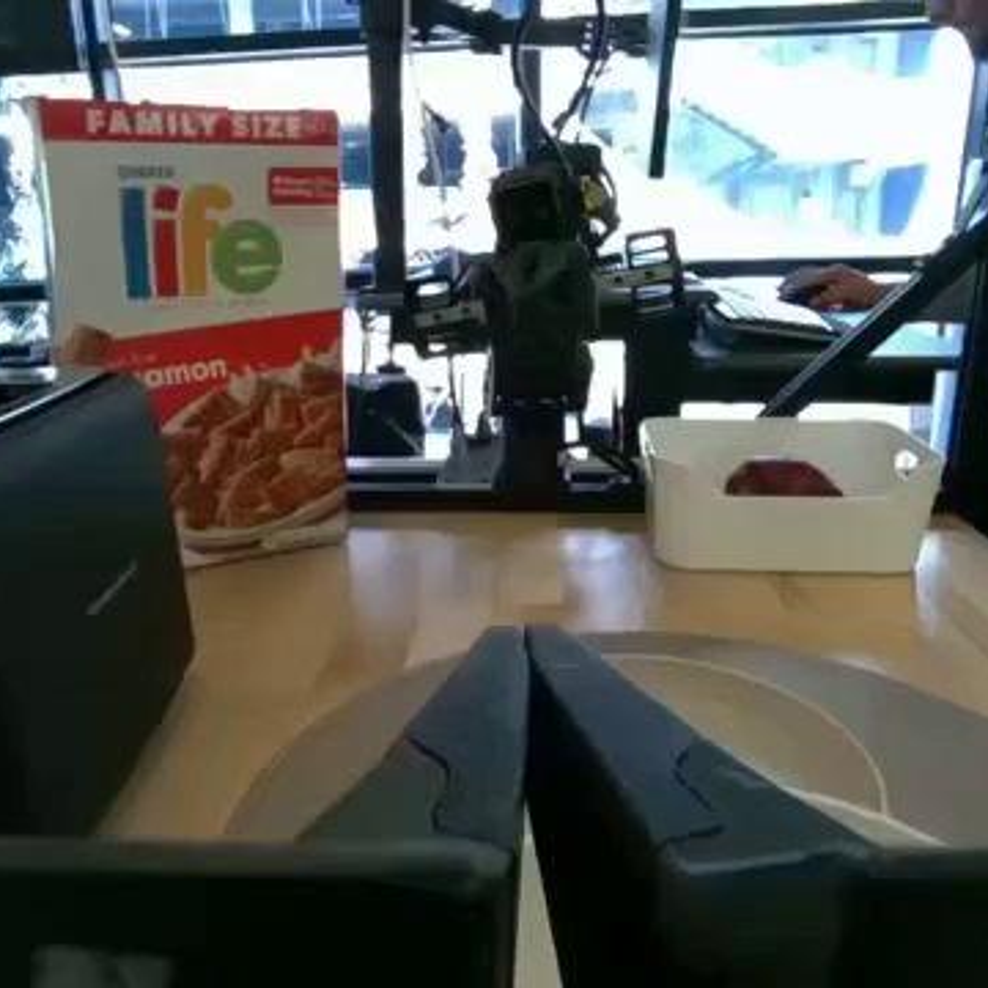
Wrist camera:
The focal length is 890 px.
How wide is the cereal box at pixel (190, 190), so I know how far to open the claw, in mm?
Approximately 193 millimeters
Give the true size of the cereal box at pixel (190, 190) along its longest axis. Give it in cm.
Approximately 31.0 centimeters
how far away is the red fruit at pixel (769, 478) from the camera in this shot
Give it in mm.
Approximately 645 millimeters
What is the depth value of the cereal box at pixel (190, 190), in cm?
Approximately 57.2 centimeters
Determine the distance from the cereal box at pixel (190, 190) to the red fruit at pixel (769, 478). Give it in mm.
Approximately 448 millimeters
